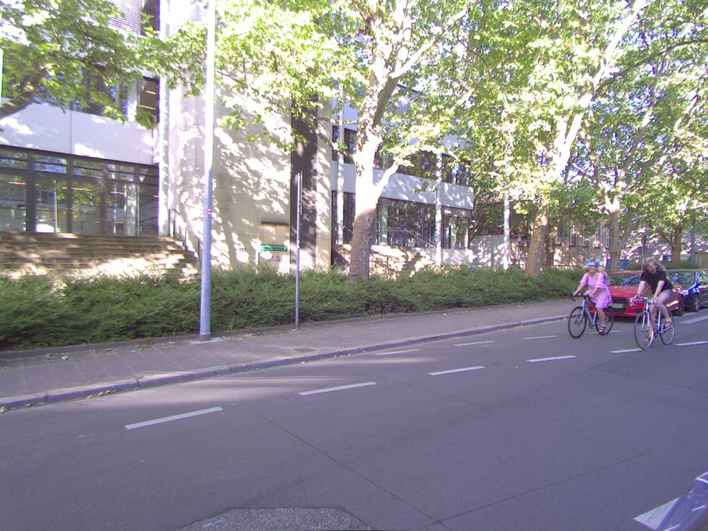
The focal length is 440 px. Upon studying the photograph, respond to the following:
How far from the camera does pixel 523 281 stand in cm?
1581

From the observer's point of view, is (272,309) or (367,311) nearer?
(272,309)

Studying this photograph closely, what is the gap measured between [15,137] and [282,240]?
10561 mm

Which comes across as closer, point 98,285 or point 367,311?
point 98,285

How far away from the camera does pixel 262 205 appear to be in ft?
58.2

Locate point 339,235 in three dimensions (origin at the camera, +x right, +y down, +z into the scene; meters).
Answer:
(-0.69, -1.44, 21.44)

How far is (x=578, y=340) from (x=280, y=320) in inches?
240

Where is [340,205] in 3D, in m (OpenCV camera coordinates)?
(-0.67, -2.85, 21.44)

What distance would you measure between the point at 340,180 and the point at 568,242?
38.7 metres

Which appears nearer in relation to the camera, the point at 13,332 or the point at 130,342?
the point at 13,332

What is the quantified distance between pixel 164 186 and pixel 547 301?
1462cm

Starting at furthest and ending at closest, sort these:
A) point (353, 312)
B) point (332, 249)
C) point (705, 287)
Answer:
point (332, 249) > point (705, 287) > point (353, 312)

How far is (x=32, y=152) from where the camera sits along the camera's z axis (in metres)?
17.1

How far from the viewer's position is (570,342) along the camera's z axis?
28.4 feet

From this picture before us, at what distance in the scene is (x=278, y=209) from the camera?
18155 mm

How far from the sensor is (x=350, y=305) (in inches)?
414

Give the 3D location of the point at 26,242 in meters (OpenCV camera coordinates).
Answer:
(-9.67, -0.65, 13.05)

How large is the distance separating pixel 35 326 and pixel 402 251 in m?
18.0

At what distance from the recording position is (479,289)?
14258 mm

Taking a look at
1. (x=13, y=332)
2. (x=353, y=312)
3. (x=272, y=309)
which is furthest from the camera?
(x=353, y=312)

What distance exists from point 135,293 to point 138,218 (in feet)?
42.4

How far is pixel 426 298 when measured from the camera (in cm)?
1259

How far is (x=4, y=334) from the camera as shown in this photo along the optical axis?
21.1 ft
